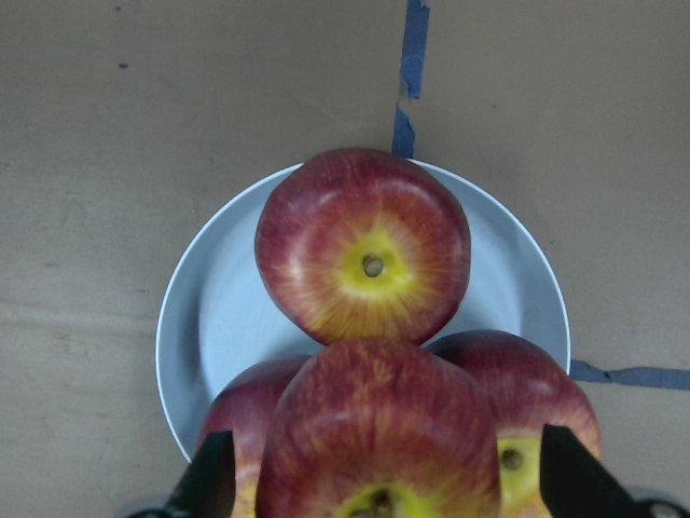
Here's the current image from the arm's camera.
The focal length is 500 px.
Shift the hand to face the plate located at [217, 325]: how much over and up or down?
[A] right: 7.3 centimetres / up: 2.1 centimetres
[B] right: 7.3 centimetres / down: 2.1 centimetres
[C] left: 7.3 centimetres / down: 2.1 centimetres
[D] left: 7.3 centimetres / up: 2.1 centimetres
-> [D]
What is the forward (approach-axis) distance from the jaw tips to the plate located at [217, 325]?
[A] 7.4 centimetres
[B] 11.4 centimetres
-> [A]
